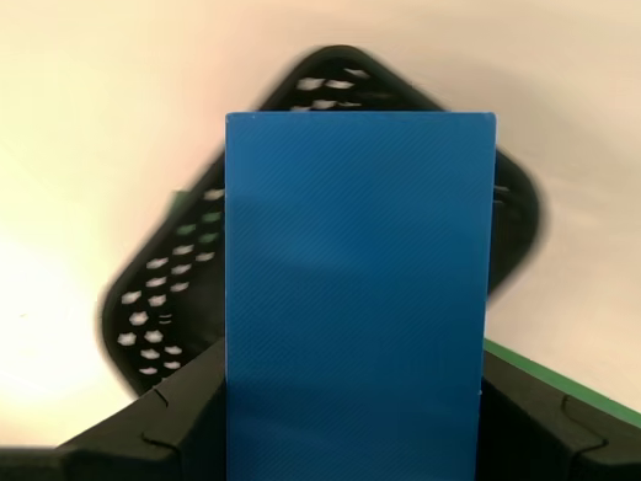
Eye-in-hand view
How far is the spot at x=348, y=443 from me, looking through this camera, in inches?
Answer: 2.9
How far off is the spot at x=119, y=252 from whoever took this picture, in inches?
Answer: 12.3
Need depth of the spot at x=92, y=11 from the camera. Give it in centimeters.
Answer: 34.8
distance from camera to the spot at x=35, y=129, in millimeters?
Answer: 351
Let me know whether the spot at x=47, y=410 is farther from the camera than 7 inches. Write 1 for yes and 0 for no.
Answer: 1
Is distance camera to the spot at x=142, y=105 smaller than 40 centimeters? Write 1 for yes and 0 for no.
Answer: 1
